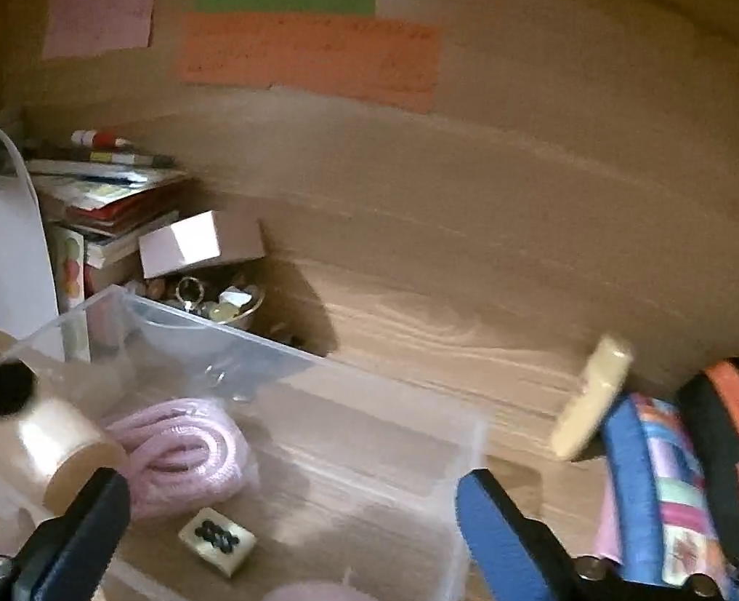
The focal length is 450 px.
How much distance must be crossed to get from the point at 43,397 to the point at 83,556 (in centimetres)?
13.4

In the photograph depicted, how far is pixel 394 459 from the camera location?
0.850 ft

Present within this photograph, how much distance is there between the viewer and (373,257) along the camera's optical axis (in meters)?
0.35

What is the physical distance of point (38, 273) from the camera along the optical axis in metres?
0.27

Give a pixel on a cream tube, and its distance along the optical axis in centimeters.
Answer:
[592, 402], 28.9 centimeters

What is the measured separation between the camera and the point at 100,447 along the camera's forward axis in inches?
6.25

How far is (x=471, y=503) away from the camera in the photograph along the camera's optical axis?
4.03 inches

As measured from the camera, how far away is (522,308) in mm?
333

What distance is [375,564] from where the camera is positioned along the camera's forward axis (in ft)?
0.70

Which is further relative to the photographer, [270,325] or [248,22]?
[270,325]

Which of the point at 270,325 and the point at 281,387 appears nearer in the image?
the point at 281,387

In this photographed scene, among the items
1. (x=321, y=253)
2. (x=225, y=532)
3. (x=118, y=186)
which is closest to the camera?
(x=225, y=532)

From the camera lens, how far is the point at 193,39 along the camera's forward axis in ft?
0.99

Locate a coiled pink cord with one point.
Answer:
(182,455)

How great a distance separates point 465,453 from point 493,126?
0.691 feet

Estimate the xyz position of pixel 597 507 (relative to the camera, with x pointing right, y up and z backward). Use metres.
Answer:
(0.177, -0.143, -0.277)

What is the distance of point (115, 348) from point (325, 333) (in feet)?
0.57

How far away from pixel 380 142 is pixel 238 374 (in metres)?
0.19

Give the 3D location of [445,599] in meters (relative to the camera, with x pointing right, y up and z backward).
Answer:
(0.032, -0.106, -0.137)

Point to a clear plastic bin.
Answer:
(450, 477)
